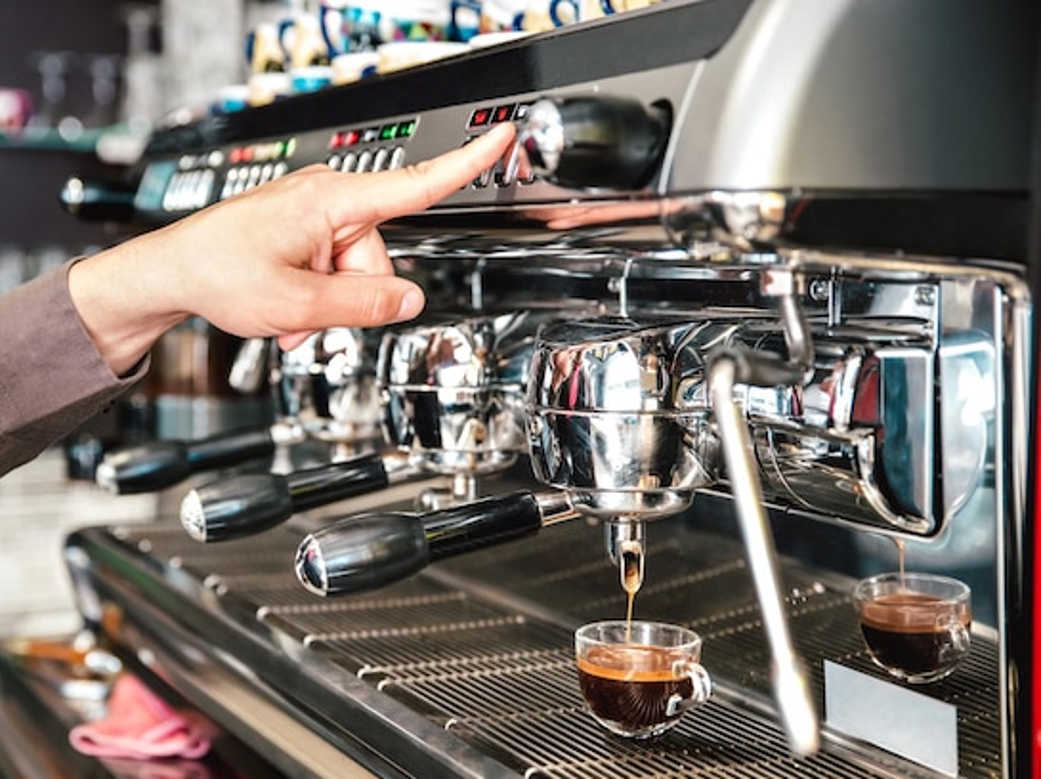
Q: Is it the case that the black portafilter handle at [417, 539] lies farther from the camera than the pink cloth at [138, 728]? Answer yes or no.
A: no
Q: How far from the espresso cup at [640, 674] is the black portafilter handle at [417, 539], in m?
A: 0.145 m
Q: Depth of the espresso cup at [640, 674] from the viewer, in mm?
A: 1262 mm
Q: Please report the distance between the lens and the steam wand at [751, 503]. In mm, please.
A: 1017 mm
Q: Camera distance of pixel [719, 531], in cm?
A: 141.5 cm
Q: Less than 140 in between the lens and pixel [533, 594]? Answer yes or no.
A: yes
